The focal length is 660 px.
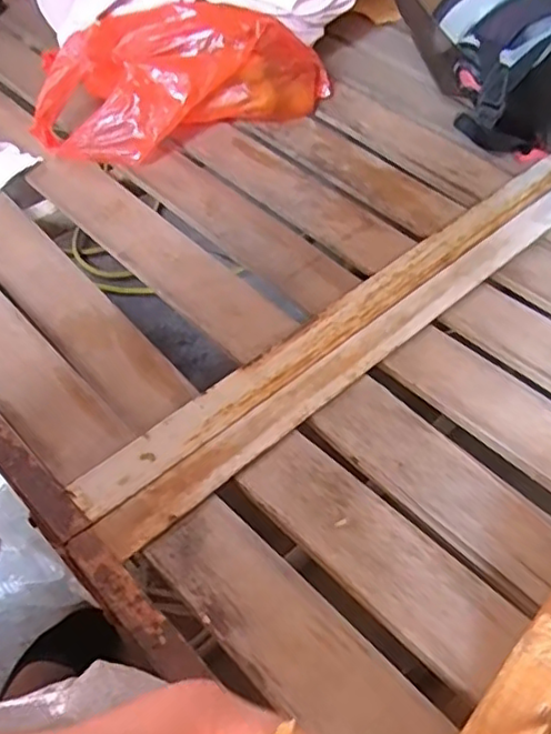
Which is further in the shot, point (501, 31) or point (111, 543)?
point (501, 31)

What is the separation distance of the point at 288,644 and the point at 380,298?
0.937ft

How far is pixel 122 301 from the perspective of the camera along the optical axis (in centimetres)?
101.1

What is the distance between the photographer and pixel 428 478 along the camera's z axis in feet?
1.40

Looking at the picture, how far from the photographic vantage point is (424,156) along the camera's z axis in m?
0.67

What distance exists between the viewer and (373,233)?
592 mm

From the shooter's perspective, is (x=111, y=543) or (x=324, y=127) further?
(x=324, y=127)

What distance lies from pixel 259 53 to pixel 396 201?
0.638ft

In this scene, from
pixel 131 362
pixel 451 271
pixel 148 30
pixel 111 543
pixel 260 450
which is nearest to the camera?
pixel 111 543

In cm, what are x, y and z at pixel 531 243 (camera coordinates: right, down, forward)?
(22.6, -10.9, 58.2)

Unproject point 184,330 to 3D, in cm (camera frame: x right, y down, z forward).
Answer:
(-13.3, -5.4, 97.2)

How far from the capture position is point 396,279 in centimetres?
55.2

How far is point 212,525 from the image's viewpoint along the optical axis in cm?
41.1

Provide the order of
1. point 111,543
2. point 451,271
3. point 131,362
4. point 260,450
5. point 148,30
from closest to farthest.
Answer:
1. point 111,543
2. point 260,450
3. point 131,362
4. point 451,271
5. point 148,30

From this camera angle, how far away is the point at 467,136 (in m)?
0.69

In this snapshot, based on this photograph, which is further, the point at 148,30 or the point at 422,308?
the point at 148,30

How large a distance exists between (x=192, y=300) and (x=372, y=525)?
0.24 m

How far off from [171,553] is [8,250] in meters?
0.32

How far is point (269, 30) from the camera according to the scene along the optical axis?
0.64 metres

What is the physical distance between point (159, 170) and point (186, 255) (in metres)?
0.13

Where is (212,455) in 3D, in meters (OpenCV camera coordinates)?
(-0.042, 0.059, 0.439)

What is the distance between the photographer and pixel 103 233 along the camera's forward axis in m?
0.56

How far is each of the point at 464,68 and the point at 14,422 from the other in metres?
0.50
